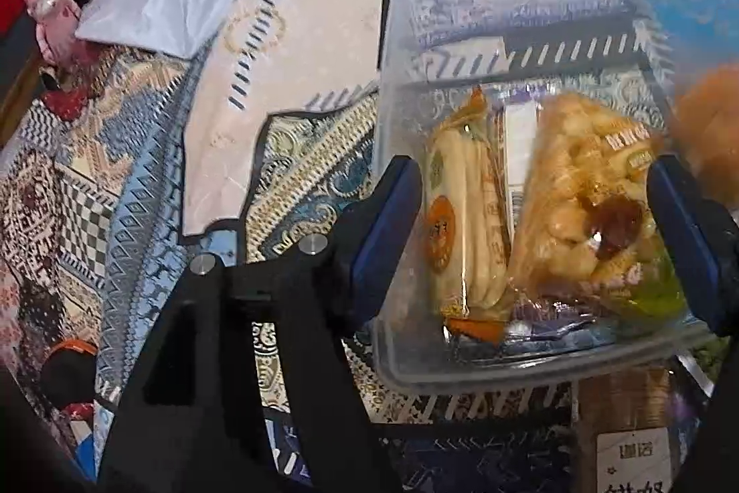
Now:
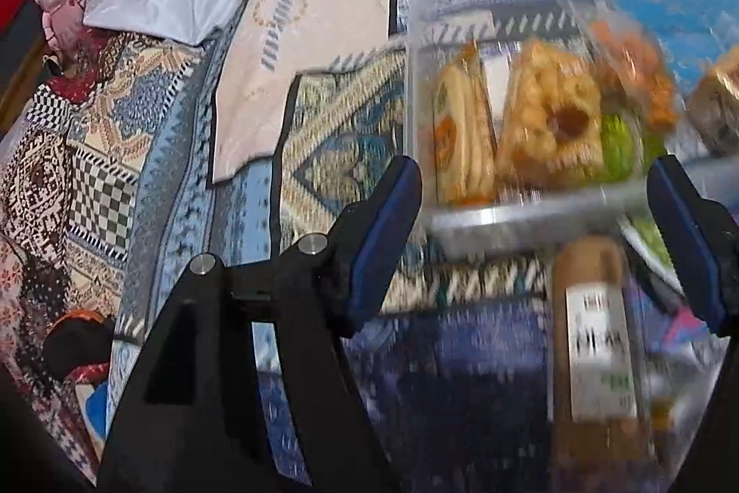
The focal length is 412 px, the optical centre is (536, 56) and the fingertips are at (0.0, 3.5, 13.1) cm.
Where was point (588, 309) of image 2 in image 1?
[625, 455]
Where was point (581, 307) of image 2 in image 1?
[615, 455]
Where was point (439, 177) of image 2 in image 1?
[433, 279]
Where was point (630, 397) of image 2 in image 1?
out of view
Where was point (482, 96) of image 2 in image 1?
[491, 171]
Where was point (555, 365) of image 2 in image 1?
out of view
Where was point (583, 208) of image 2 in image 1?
[627, 352]
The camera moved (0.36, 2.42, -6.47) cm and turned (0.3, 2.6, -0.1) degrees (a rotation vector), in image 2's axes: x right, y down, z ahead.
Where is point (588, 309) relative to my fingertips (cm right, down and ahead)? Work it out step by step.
Same point in image 1: (625, 455)
Lens distortion: too large to triangulate
Depth by eye ≈ 14.7 cm
Right of the camera ≈ 2.2 cm
Down from the camera ≈ 10.5 cm
Offset = (right, down, depth) - fingertips = (2.2, 10.5, 14.7) - (0.0, 3.5, 13.1) = (2.2, 7.0, 1.6) cm
Between the fingers? no
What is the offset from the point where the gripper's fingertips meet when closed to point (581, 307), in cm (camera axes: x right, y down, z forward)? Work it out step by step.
Same point in image 1: (615, 455)
Lens distortion: too large to triangulate
Depth by eye ≈ 14.8 cm
Right of the camera ≈ 1.9 cm
Down from the camera ≈ 10.4 cm
Offset = (right, down, depth) - fingertips = (1.9, 10.4, 14.8) - (0.0, 3.5, 13.1) = (1.9, 6.9, 1.7) cm
Between the fingers? no
